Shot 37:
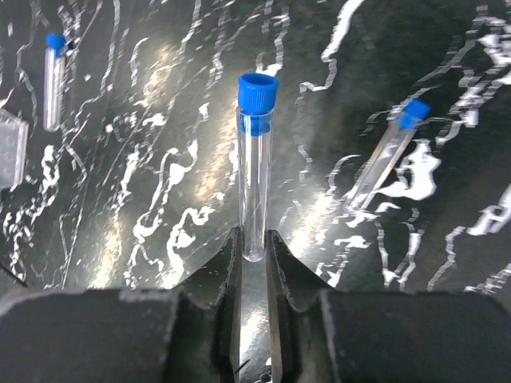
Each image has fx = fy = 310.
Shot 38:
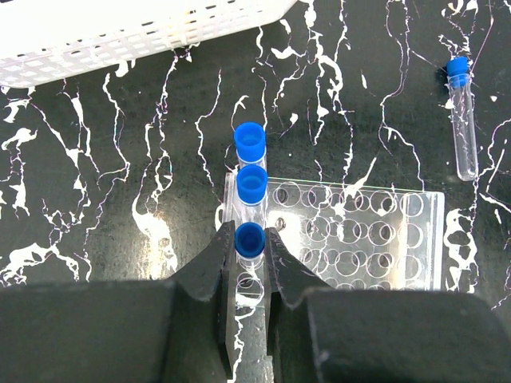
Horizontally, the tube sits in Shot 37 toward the left.
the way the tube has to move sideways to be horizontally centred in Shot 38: left.
